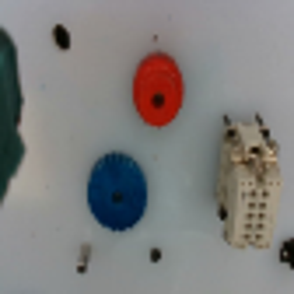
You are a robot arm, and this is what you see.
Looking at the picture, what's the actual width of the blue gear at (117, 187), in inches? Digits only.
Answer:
2.2
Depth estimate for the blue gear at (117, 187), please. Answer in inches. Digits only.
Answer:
10.0
